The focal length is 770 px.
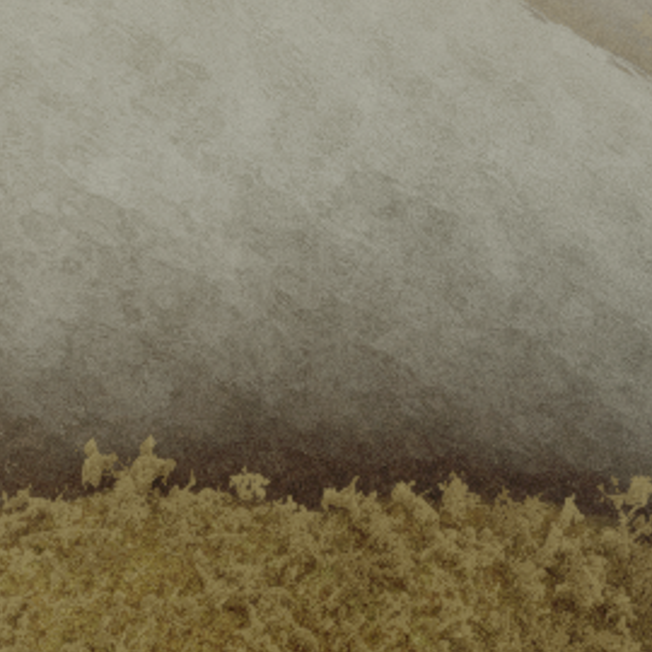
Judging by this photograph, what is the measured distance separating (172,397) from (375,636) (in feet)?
12.7

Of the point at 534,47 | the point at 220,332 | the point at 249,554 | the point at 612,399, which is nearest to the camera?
the point at 249,554

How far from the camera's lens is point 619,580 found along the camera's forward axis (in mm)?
10555

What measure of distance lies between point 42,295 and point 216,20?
269 inches

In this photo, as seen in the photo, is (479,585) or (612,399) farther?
(612,399)

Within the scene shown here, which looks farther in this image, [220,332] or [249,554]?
[220,332]

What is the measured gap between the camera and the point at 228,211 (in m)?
12.5

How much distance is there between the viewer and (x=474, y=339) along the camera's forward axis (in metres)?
12.2

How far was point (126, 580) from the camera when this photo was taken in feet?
30.6

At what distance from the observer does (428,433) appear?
36.5ft

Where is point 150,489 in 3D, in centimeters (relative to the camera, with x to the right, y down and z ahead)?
(-193, 185, 992)

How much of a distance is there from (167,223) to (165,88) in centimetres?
298

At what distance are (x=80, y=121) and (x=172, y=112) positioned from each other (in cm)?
142

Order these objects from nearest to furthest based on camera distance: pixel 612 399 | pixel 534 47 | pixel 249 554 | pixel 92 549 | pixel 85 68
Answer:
pixel 92 549 < pixel 249 554 < pixel 612 399 < pixel 85 68 < pixel 534 47

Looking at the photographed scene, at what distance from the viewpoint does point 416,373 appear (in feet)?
38.2

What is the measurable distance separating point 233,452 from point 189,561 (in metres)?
1.38

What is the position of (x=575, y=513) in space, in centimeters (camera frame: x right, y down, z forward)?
(362, 268, 1096)

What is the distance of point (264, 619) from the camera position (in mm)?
9420

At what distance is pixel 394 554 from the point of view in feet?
32.0

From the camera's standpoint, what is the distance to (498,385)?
11.9m

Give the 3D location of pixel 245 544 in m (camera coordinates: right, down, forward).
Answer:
(-0.84, 2.52, 9.80)

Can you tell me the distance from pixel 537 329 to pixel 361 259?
317 centimetres

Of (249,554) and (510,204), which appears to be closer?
(249,554)
